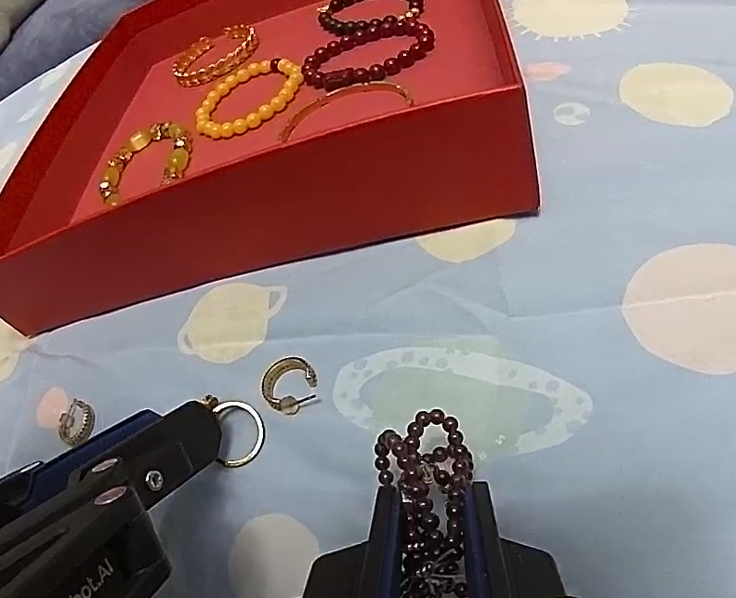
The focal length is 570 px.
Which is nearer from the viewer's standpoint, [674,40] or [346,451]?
[346,451]

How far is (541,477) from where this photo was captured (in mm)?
133

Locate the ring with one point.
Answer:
(243, 432)

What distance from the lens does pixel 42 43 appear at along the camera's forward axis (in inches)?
35.06

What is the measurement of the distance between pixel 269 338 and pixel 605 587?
127mm

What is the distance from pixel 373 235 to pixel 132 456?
4.14 inches

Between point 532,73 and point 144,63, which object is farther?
point 144,63

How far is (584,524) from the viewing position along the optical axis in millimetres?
122

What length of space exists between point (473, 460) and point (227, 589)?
0.256 feet

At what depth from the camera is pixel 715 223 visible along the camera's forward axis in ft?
0.52

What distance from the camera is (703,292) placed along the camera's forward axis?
0.477ft

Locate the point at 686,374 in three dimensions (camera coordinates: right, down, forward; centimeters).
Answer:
(8.3, 1.8, 13.4)

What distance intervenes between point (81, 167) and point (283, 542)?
0.840ft

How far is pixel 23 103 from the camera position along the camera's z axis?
0.49m

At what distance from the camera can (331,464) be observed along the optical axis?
155 mm

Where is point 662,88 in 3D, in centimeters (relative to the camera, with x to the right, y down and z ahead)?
(11.6, -8.9, 20.1)

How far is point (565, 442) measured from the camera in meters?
0.14

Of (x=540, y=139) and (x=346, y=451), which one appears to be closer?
(x=346, y=451)
